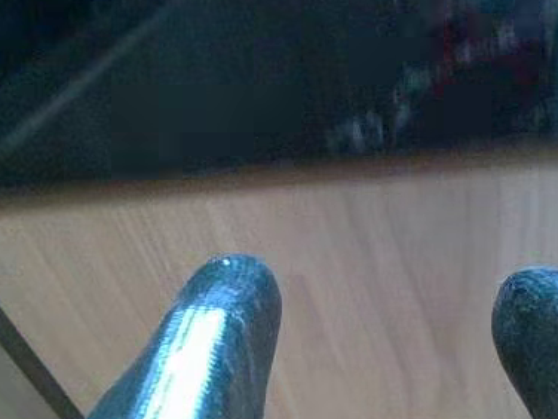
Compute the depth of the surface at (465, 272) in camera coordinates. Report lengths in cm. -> 27 cm.
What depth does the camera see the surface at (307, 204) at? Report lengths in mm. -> 267 mm.
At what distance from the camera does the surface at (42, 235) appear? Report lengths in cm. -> 32 cm.
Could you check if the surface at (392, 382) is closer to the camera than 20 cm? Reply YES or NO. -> NO.
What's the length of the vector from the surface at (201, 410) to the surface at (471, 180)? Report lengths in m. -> 0.20 m.
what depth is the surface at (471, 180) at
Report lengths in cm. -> 24 cm.
